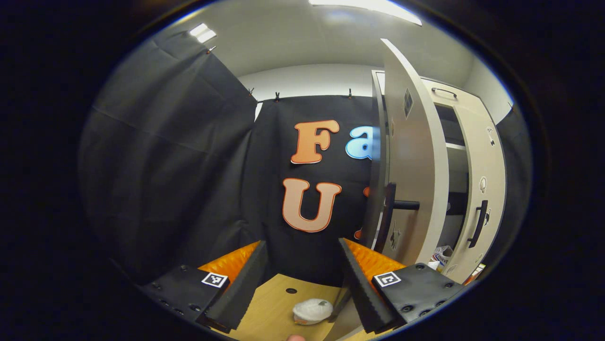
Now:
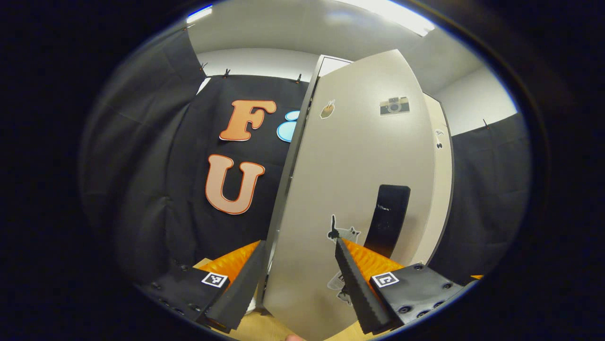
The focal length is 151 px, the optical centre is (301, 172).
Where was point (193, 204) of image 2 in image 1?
[268, 225]
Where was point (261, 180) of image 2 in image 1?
[339, 198]
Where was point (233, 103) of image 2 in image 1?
[296, 126]
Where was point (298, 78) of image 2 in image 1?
[350, 93]
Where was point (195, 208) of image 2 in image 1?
[271, 228]
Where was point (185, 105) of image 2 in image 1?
[247, 133]
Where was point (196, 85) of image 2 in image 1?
[251, 111]
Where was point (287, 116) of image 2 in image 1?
[352, 133]
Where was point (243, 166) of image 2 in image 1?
[319, 186]
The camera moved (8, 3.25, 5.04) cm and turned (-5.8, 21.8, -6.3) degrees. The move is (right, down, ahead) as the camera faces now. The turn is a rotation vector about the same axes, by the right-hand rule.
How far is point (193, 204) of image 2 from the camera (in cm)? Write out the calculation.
Same point in image 1: (268, 225)
Lens distortion: too large to triangulate
Depth ≈ 65.4 cm
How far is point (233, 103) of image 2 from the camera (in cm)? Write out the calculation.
Same point in image 1: (296, 126)
Lens distortion: too large to triangulate
Depth ≈ 72.7 cm
